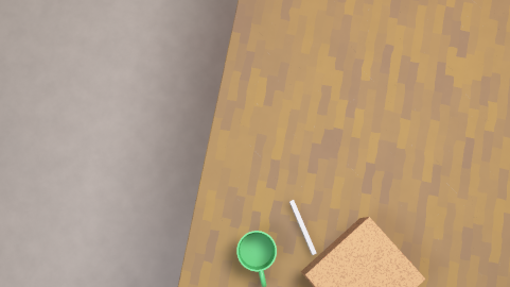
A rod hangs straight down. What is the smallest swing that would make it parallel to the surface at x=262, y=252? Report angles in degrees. About 90°
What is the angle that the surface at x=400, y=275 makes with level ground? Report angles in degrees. About 0°
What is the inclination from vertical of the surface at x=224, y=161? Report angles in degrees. About 90°
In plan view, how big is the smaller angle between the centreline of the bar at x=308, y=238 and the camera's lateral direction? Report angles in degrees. About 67°
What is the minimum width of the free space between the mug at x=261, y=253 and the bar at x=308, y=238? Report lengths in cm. About 6.4 cm
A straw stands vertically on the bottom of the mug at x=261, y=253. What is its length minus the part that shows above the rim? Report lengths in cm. About 6.2 cm
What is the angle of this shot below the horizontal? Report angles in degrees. About 79°
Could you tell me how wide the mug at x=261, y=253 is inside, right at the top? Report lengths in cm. About 7.1 cm
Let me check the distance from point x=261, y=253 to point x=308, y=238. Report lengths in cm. About 10.0 cm
